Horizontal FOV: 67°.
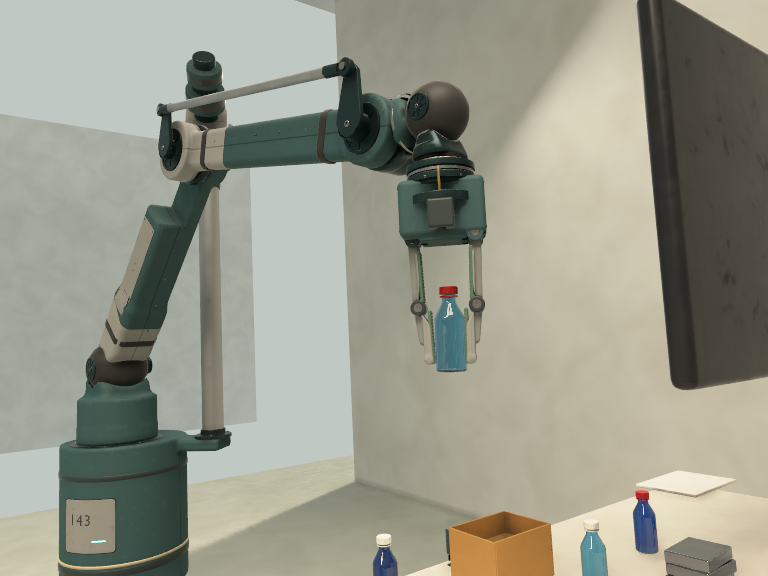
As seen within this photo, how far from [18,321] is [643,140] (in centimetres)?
770.3

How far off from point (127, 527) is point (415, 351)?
3091 mm

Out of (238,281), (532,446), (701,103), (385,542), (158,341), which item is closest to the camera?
(701,103)

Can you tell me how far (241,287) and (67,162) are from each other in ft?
9.888

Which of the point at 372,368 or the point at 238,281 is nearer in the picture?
the point at 372,368

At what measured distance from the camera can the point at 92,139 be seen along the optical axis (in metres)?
8.268

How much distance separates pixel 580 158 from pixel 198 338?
23.167ft

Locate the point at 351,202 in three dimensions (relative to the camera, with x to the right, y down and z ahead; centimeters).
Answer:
(-28.3, -74.4, 504.1)

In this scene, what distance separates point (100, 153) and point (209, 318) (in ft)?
26.301

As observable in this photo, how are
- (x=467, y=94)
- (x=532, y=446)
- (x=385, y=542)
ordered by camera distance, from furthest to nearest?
(x=467, y=94), (x=532, y=446), (x=385, y=542)

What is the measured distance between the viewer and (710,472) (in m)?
2.579

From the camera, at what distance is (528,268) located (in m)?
3.436

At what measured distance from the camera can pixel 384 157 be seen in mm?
795

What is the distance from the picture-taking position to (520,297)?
3482 mm

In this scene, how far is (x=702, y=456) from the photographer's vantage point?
2608mm

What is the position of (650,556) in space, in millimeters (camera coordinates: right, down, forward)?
(494, 498, 1074)

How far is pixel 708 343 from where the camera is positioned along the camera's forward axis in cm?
64.2

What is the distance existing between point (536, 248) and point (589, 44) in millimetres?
1134

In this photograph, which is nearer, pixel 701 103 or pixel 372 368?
pixel 701 103

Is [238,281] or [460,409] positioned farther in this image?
[238,281]

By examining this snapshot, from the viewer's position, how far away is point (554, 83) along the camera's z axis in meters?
3.304

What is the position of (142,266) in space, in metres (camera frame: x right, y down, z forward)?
(-0.527, -0.047, 1.264)

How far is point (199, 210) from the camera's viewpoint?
49.07 inches
